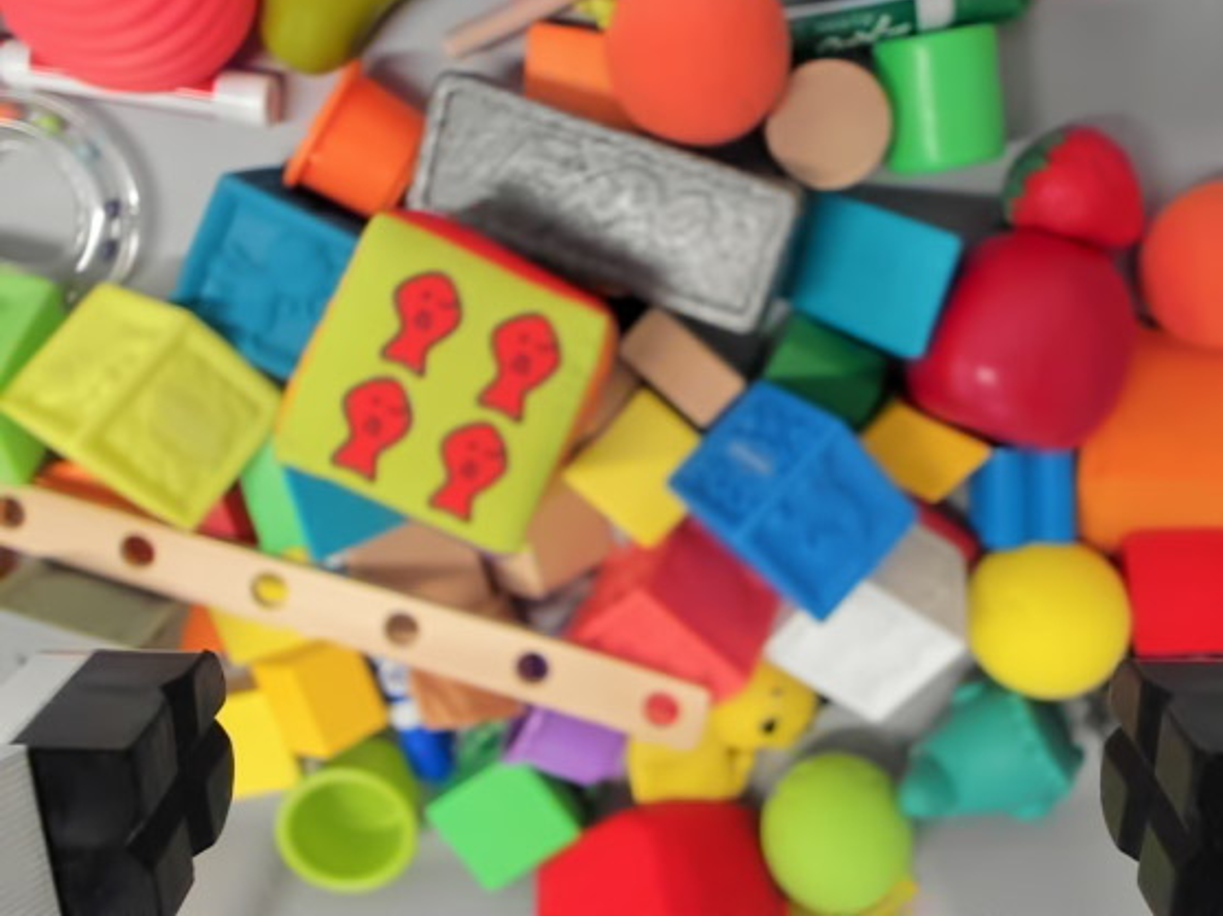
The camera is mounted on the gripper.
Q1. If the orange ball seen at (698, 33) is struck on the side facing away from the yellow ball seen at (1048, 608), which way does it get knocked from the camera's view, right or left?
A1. right

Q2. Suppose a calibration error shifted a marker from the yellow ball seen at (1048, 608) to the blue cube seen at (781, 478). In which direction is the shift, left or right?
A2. left

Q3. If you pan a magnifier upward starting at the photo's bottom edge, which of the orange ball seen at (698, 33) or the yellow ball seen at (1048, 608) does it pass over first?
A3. the yellow ball

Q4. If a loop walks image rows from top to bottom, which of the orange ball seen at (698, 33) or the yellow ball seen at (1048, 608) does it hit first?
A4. the orange ball

